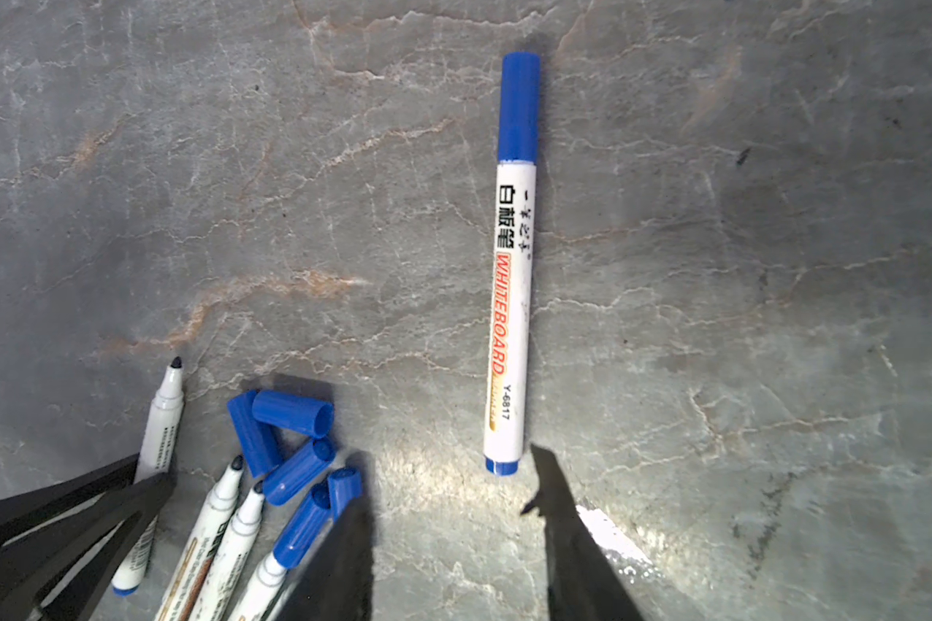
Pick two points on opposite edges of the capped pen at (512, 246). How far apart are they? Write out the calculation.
Real size ≈ 13.6 cm
Edge pixels: (502, 476), (522, 52)
Apparent size = √((522 - 502)² + (476 - 52)²) = 424 px
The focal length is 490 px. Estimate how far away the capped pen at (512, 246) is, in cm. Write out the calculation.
Depth = focal length · real size / apparent size = 490 · 13.6 / 424 = 15.7 cm
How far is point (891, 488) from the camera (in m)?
0.142
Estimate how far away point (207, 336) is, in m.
0.239
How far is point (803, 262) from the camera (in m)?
0.148
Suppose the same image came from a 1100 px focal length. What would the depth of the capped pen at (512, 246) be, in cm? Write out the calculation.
Depth = focal length · real size / apparent size = 1100 · 13.6 / 424 = 35.3 cm
